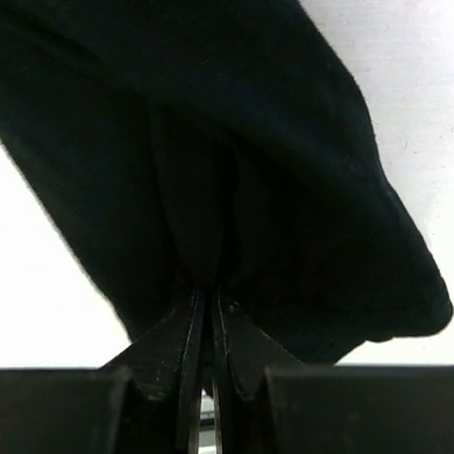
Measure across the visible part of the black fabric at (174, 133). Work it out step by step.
Actual size ≈ 9.7 cm
Edges: (49, 214), (323, 38)
Apparent size = √((323 − 49)² + (214 − 38)²) = 326 px
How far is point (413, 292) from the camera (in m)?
0.152
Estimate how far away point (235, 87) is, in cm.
11.6
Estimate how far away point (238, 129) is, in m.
0.122
